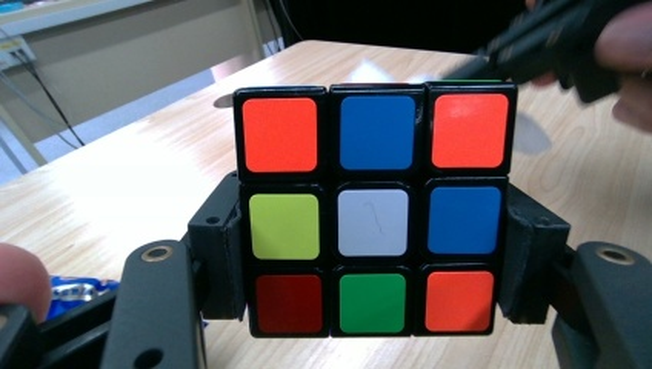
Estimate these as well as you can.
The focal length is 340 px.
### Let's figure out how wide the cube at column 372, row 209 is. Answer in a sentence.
The cube at column 372, row 209 is approximately 60 mm in width.

